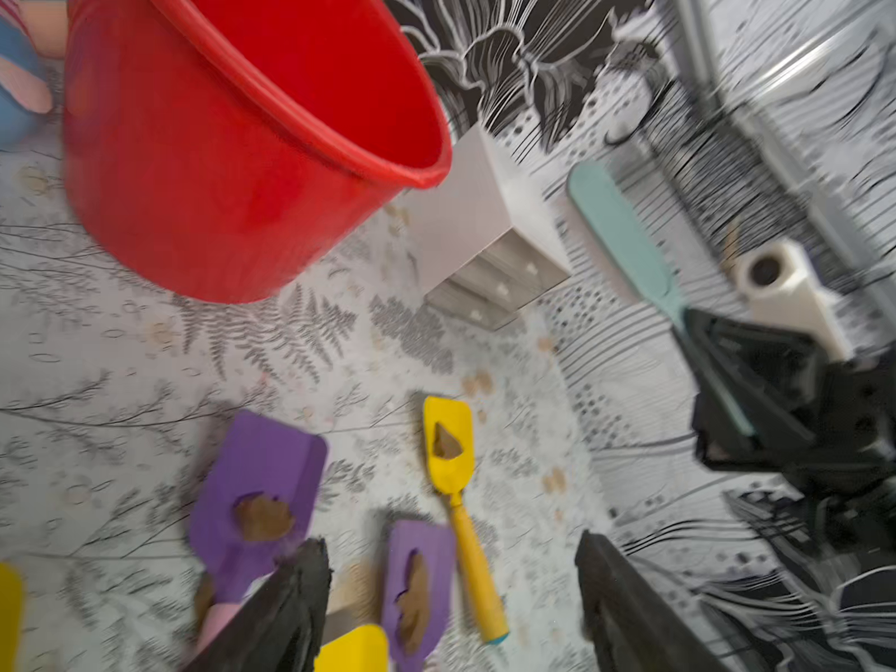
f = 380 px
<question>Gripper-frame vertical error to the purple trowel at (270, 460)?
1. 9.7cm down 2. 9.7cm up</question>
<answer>1.</answer>
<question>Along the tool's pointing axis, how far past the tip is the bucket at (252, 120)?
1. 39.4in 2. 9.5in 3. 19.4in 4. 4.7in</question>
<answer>4.</answer>
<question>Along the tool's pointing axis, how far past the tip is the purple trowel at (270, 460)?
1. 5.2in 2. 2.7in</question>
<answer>1.</answer>
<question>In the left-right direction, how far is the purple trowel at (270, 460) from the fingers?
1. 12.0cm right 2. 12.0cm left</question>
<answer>2.</answer>
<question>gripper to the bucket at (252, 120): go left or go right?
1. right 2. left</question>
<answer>2.</answer>
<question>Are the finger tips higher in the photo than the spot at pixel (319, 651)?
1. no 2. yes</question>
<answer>2.</answer>
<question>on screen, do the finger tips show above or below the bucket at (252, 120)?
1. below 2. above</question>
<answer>1.</answer>
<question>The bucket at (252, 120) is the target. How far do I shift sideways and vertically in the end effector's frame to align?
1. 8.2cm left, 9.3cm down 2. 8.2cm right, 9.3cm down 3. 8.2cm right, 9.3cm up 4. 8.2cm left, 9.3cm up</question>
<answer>4.</answer>
